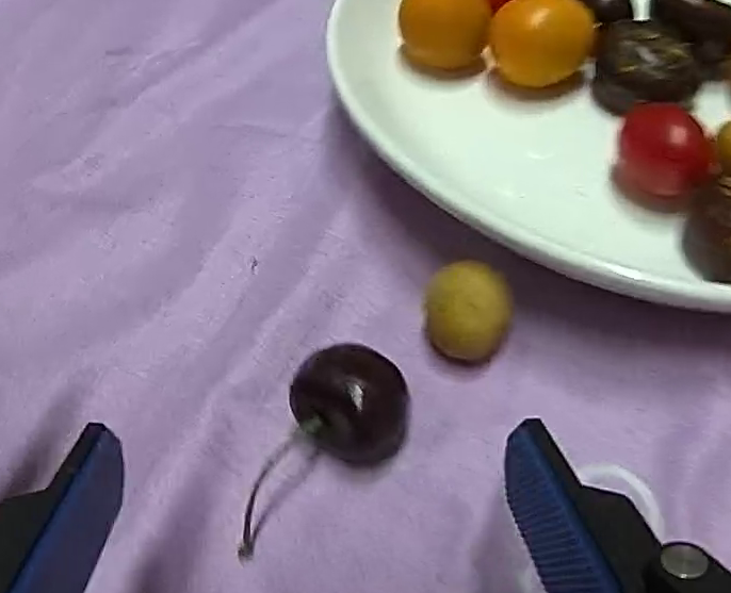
How far is point (636, 283) from where the picture was taken?
14.4 cm
Which of point (649, 328) and point (421, 17) is at the front, depth-wise?
Point (649, 328)
Is point (0, 254) nearer the camera than point (93, 384) is? Write 1 for yes and 0 for no.
0
More than 20 cm between the camera and point (536, 250)? Write 1 for yes and 0 for no.
0
Range to point (385, 70)?
23.4 cm
How long would a straight line from point (93, 384) to point (385, 70) be?
15.1 cm
Compute the norm of the vector from point (636, 283) to point (0, 254).
22.1 cm
